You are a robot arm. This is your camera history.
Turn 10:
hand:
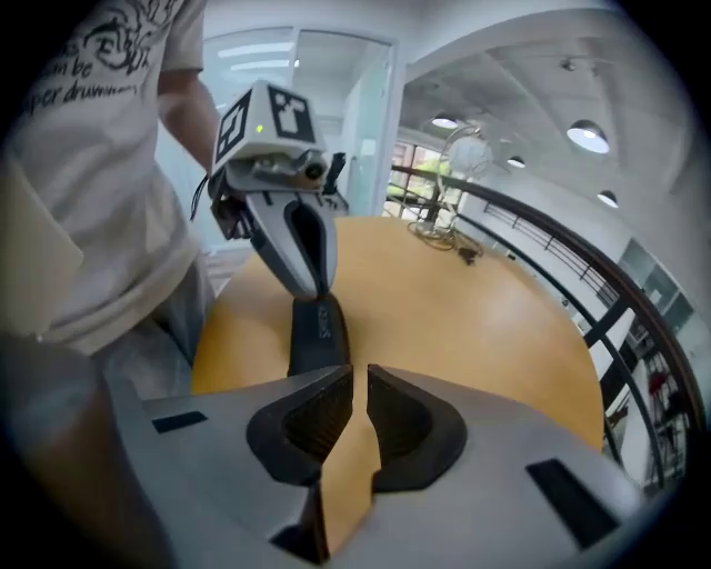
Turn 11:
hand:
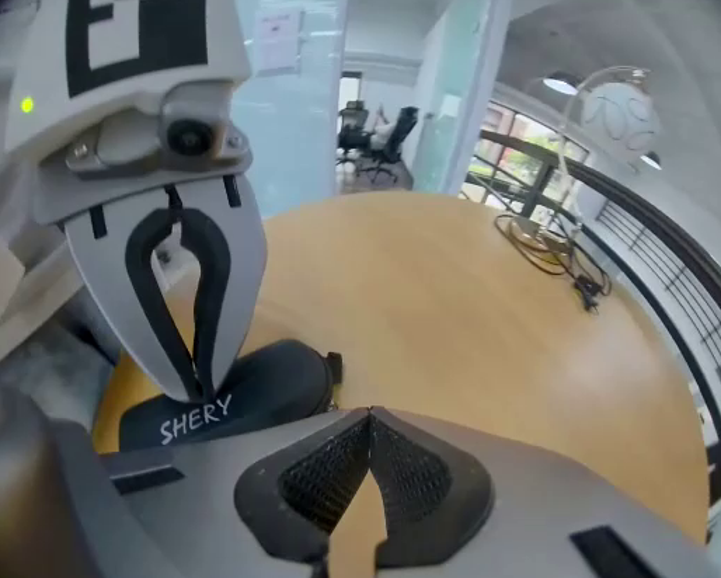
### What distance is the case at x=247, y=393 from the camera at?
0.107 m

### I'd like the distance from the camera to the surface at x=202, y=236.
0.086 m

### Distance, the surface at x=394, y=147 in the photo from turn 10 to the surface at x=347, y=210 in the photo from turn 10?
1.470 m

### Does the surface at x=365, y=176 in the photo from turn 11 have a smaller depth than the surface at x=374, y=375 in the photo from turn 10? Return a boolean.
false

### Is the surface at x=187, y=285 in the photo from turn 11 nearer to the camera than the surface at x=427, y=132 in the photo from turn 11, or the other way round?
the surface at x=187, y=285 in the photo from turn 11

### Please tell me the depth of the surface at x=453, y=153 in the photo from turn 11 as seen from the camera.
1.483 m

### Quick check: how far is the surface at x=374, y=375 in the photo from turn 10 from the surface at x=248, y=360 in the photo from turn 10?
0.193 m

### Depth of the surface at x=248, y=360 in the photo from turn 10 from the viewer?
0.195 m

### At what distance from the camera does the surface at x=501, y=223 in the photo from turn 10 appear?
3.823 m

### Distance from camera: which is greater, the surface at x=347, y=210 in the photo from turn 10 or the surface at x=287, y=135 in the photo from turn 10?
the surface at x=347, y=210 in the photo from turn 10

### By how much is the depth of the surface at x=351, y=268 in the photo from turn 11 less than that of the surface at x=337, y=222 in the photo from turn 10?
0.299 m

